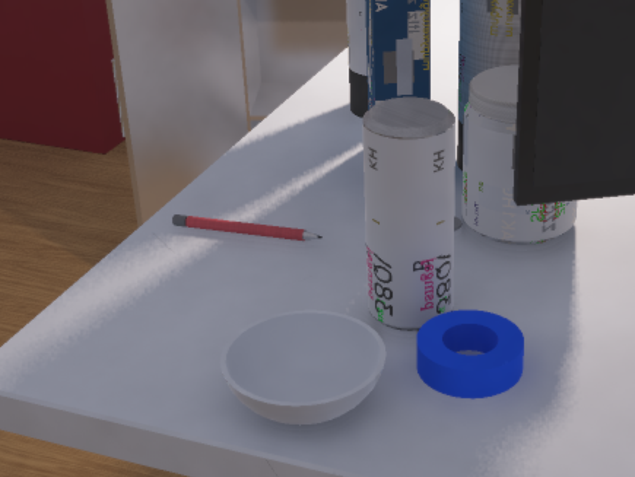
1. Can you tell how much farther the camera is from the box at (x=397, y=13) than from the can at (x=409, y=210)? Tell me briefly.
The range offset of the box at (x=397, y=13) beyond the can at (x=409, y=210) is 13.4 cm.
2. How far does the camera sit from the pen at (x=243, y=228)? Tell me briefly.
Seen from the camera, the pen at (x=243, y=228) lies at a depth of 79.3 cm.
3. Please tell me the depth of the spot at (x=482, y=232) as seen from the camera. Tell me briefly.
In camera coordinates, the spot at (x=482, y=232) has a depth of 76.9 cm.
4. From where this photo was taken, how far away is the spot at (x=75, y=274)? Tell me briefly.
Along the camera's viewing axis, the spot at (x=75, y=274) is 227.0 cm out.
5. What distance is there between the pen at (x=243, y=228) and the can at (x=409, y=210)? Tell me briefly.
The distance separating the pen at (x=243, y=228) and the can at (x=409, y=210) is roughly 18.8 cm.
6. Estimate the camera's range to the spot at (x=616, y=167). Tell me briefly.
Looking through the camera, the spot at (x=616, y=167) is about 62.8 cm away.
